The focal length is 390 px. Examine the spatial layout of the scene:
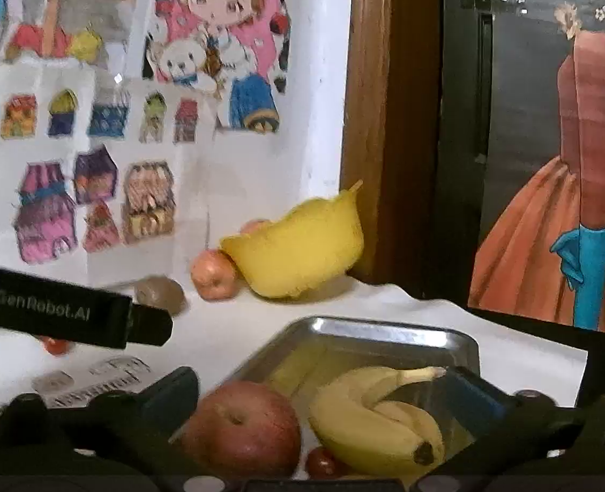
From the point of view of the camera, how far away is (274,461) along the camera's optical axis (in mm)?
187

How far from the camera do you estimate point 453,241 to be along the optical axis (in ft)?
2.633

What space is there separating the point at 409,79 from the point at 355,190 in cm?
30.1

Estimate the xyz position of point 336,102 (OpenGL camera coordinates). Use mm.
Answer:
(58, 254, -675)

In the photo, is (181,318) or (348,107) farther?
(348,107)

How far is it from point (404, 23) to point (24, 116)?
610 mm

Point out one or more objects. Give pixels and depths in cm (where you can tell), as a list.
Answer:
- steel tray (465, 347): 37.4 cm
- cherry tomato (321, 463)
- banana (377, 420): 18.2 cm
- red apple (243, 431): 19.5 cm
- yellow bowl (297, 248): 47.6 cm

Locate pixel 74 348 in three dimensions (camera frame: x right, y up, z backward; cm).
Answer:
(-23.9, -10.2, -36.0)

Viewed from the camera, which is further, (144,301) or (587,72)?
(587,72)

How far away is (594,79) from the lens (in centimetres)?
60.8

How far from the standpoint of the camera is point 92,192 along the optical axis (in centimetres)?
42.7

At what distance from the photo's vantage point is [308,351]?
401 millimetres

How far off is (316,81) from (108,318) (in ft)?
2.111

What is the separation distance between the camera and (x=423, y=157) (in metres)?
0.744

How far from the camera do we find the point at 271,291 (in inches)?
20.26

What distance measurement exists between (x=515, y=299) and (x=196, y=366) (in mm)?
680

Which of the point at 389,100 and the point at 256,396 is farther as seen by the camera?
the point at 389,100

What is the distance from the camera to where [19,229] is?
1.204ft
